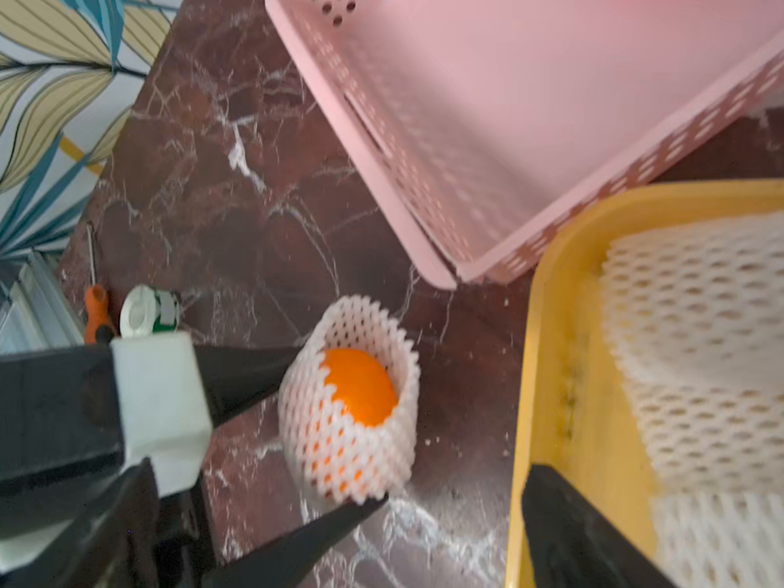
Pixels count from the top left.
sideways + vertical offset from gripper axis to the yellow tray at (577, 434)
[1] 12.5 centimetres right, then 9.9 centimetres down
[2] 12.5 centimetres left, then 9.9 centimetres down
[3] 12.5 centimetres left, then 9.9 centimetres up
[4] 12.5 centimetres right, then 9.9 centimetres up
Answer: 1
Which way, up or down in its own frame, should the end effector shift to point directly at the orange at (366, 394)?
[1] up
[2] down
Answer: 2
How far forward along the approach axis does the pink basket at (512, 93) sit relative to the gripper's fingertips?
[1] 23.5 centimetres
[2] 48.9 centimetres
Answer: 1
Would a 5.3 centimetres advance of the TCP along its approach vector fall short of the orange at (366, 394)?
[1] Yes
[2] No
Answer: 1
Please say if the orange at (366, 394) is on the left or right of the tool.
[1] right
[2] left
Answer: 1
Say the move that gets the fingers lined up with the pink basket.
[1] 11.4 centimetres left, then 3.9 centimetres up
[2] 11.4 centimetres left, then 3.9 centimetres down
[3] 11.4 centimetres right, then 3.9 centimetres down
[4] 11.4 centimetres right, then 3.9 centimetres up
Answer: 4
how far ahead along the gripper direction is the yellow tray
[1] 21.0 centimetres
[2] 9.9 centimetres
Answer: 2
